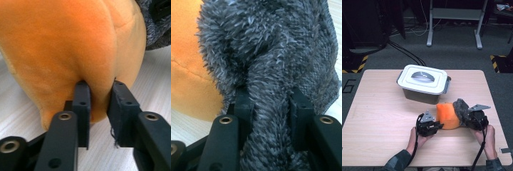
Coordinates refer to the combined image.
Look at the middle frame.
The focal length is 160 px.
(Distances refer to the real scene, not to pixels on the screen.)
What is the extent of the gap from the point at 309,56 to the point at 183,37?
0.075m

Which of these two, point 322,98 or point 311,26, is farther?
point 322,98

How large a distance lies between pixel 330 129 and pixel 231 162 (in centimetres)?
4.1

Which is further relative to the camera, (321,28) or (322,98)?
(322,98)

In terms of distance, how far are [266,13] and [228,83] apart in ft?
0.141

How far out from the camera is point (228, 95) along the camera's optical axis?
0.091 metres

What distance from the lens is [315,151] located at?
2.70 inches

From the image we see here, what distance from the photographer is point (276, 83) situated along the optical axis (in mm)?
83

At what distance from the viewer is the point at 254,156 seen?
7.4 cm

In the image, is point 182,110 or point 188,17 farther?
point 182,110

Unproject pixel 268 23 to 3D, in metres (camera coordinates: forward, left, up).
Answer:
(0.082, -0.007, 0.033)

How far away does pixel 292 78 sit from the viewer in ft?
0.295

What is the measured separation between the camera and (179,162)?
5.1 cm

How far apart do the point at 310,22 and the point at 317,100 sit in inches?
2.20

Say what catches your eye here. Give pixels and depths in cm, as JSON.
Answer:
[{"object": "grey fuzzy fabric", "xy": [271, 43], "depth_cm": 8.4}]

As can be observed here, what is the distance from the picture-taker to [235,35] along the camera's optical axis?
0.262ft

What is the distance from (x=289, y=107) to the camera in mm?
84

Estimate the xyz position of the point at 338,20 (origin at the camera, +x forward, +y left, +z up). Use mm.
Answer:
(238, -126, 100)
